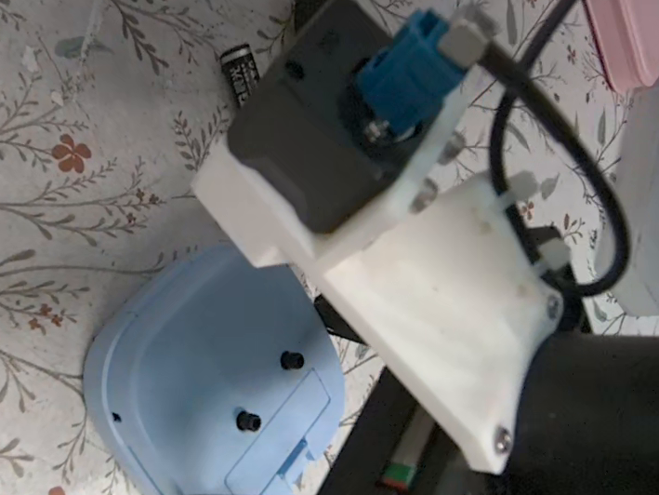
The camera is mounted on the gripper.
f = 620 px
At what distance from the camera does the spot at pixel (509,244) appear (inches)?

Maybe 5.7 inches.

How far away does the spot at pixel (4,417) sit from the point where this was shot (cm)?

Maybe 19.1 centimeters.

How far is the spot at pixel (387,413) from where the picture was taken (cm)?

Roughly 14.5 centimeters.

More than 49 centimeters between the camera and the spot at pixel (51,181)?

no

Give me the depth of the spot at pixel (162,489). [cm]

20.5 centimeters from the camera.

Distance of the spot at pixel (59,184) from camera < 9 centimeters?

no

